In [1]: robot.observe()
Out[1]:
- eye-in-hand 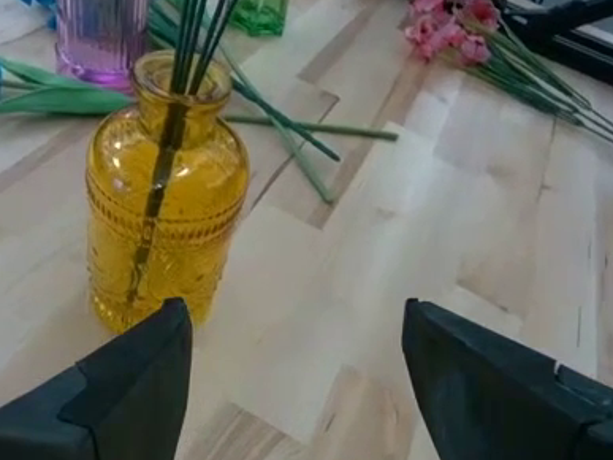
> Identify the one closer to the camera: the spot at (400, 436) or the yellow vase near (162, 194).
yellow vase near (162, 194)
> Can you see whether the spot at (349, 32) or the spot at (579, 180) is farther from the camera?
spot at (349, 32)
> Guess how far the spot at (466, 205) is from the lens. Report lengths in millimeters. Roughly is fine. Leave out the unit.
385
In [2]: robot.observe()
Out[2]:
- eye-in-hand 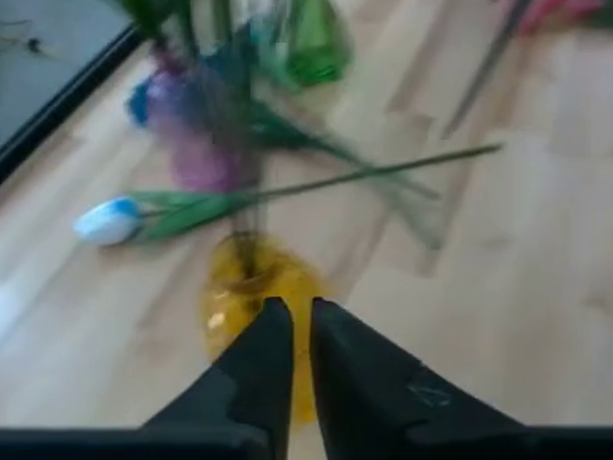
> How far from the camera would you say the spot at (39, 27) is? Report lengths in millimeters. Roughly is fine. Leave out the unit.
2548
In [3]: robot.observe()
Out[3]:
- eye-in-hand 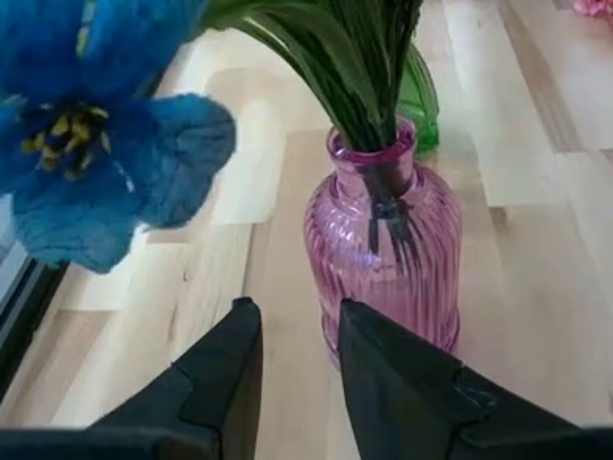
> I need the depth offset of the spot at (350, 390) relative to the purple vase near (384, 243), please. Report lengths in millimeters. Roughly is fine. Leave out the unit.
-97
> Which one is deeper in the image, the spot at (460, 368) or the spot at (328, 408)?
spot at (328, 408)
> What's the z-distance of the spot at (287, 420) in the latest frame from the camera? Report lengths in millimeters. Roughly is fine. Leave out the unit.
243
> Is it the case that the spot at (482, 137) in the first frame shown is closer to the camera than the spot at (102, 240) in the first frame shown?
No
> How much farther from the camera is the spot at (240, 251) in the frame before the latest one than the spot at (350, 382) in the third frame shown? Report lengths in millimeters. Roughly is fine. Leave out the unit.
140
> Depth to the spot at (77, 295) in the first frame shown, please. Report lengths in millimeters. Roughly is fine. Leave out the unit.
243
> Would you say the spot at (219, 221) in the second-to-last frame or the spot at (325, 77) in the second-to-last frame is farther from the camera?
spot at (325, 77) in the second-to-last frame
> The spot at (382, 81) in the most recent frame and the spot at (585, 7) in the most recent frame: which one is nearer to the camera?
spot at (382, 81) in the most recent frame
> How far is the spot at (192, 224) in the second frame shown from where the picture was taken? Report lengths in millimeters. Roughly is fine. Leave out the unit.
406
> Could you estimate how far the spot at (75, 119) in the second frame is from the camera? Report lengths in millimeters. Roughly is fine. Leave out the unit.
521
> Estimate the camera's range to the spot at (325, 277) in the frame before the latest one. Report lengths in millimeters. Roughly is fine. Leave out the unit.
361
